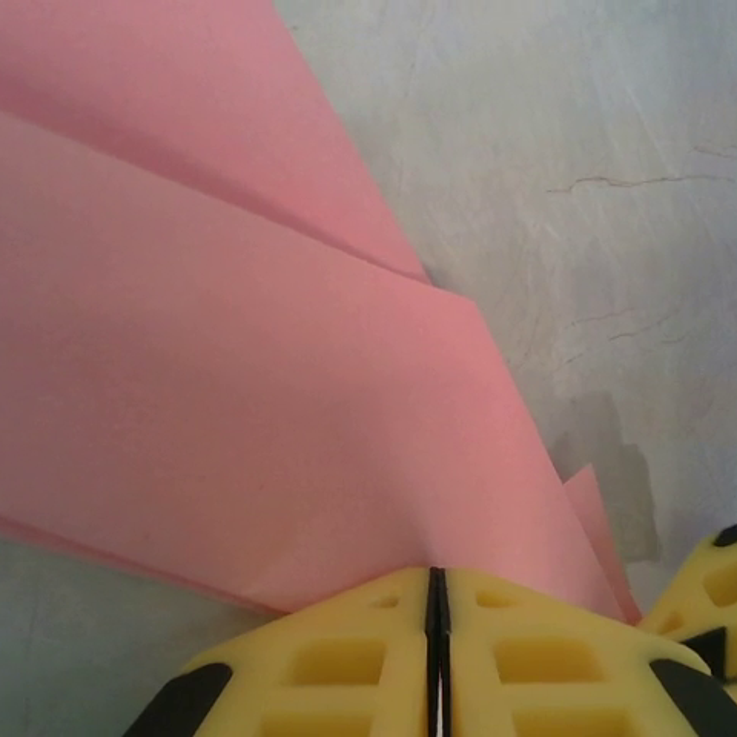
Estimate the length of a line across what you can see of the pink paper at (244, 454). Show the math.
Physical size ≈ 4.4 cm
Opposite edges: (192, 583), (328, 247)
Size in the image = √((328 - 192)² + (583 - 247)²) = 362 px
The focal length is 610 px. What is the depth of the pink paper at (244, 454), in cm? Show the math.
Distance from the camera = focal length × physical size / size in the image = 610 × 4.4 / 362 = 7.4 cm
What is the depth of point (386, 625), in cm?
7.1
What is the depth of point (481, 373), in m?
0.095
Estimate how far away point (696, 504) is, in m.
0.151
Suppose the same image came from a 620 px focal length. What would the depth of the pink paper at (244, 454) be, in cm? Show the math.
Distance from the camera = focal length × physical size / size in the image = 620 × 4.4 / 362 = 7.5 cm
